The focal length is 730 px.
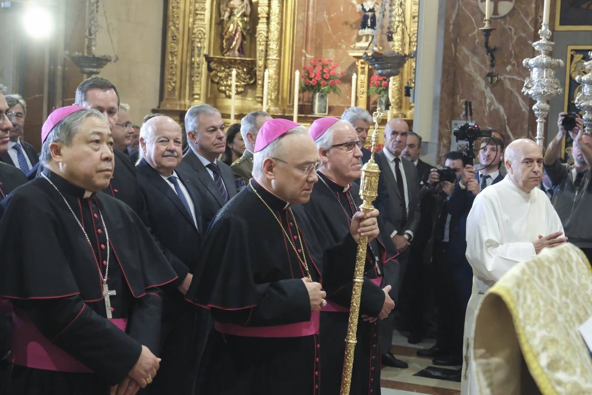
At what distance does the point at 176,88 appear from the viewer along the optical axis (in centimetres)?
1168

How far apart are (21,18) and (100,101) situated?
5213mm

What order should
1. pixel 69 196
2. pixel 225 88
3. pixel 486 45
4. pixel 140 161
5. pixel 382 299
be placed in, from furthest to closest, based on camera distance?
pixel 225 88, pixel 486 45, pixel 140 161, pixel 382 299, pixel 69 196

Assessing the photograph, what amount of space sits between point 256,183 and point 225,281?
1.73ft

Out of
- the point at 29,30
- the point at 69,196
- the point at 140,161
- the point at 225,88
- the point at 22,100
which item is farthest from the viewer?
the point at 225,88

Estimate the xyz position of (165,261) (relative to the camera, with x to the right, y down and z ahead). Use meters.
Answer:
(-0.57, 0.28, 3.16)

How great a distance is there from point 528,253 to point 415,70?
3.75 meters

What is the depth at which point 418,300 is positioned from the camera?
7.54m

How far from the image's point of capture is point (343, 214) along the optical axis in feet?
13.3

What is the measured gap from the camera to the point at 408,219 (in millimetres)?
6687

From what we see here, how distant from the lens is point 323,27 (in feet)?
38.9

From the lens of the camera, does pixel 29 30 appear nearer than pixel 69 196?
No

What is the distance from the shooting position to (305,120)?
37.8 ft

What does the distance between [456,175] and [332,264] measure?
3516 millimetres

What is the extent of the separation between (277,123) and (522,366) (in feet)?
7.13

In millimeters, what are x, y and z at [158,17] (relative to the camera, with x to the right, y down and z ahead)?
(-2207, -2876, 11710)

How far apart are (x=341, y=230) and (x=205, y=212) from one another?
3.45 ft

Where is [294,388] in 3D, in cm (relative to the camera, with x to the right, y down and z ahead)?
(-1, 83, 317)

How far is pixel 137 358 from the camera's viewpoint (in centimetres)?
275

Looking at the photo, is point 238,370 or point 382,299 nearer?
point 238,370

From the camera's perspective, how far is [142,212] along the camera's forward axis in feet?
13.9

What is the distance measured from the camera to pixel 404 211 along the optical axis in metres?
6.65

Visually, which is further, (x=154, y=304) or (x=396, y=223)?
(x=396, y=223)
